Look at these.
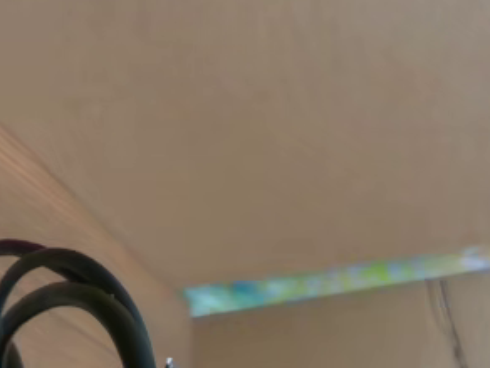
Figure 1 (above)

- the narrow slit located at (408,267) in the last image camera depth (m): 0.941
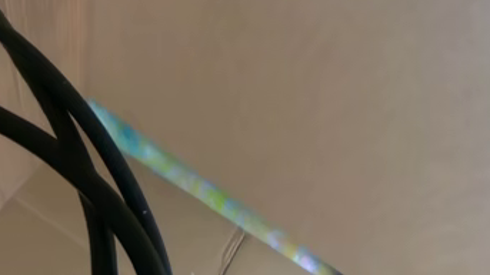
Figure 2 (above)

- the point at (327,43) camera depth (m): 0.560
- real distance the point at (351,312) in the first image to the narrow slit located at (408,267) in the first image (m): 0.116
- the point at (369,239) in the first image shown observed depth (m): 0.853
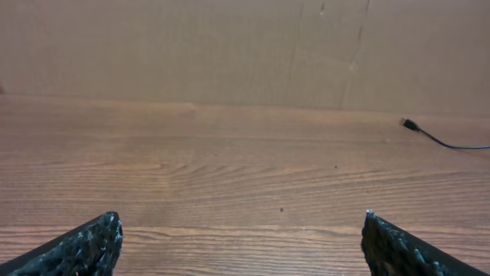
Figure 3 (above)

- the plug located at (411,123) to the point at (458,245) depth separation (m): 0.276
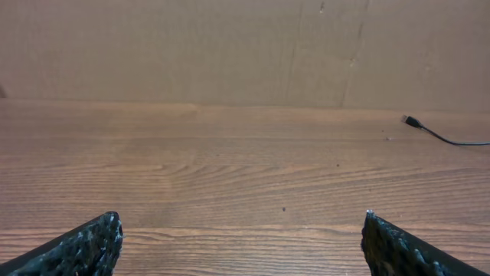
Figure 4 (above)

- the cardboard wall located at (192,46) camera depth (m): 0.556
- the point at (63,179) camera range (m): 0.356
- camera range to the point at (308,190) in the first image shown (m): 0.734
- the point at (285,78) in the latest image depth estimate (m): 0.603
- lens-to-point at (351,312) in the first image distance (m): 0.939
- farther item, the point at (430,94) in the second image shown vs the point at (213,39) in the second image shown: point at (213,39) in the second image shown
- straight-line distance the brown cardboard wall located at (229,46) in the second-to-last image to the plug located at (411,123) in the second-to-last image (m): 0.457
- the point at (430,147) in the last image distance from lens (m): 0.493
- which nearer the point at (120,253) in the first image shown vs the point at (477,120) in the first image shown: point at (477,120) in the first image shown
